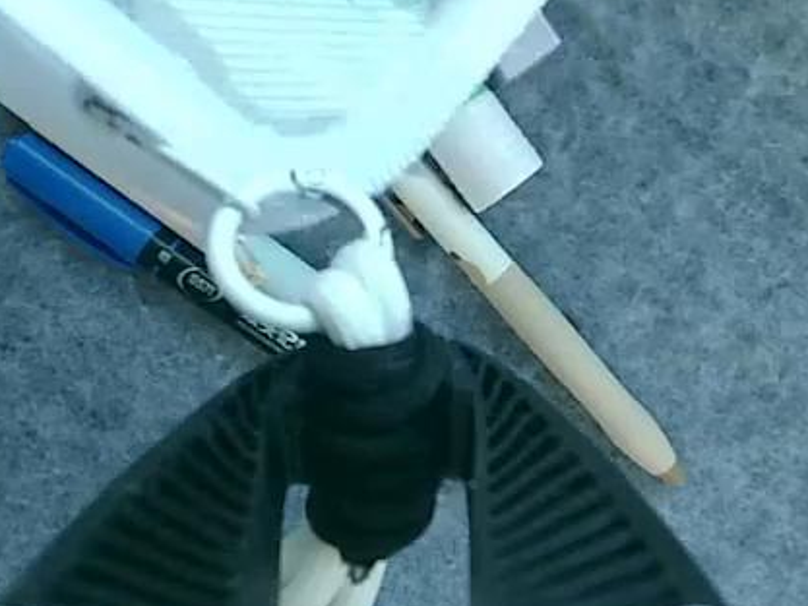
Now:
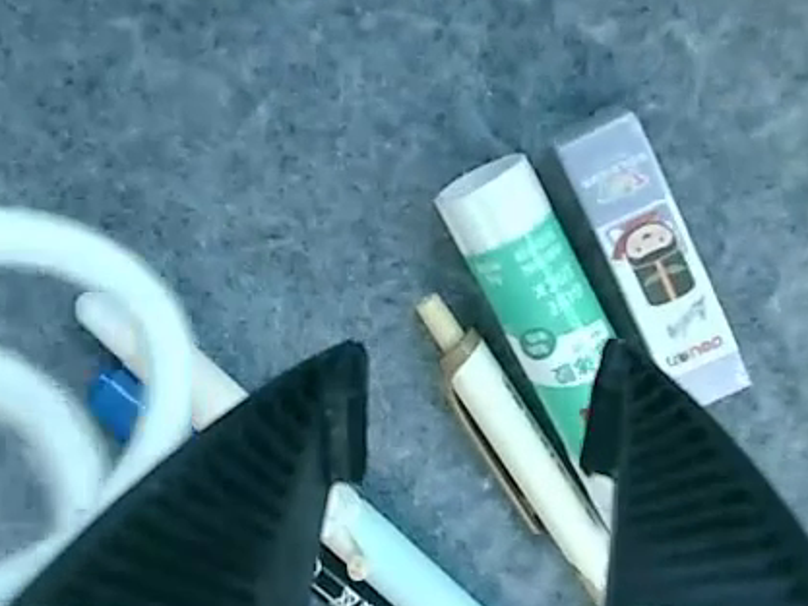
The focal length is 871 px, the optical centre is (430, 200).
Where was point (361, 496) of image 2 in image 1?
[258, 231]
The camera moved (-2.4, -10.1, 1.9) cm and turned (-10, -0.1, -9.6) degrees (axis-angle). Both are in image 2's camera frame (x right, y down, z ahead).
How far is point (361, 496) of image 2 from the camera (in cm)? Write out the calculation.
Match in image 1: (258, 231)
Lens distortion: small
With the camera's turn undone = (258, 231) rotated by (10, 0.1, 9.6) degrees = (268, 49)
Parallax in y = 49 - 496 = -447 px
Pixels from centre = 49 - 200 = -151 px
Depth = (focal length * move down - pixels from centre * move ahead) / parallax = (871 * (-10.1) - (-151) * 1.9) / (-447) = (-8797.1 - (-286.9)) / (-447) = -8510.2 / (-447) = 19.0 cm
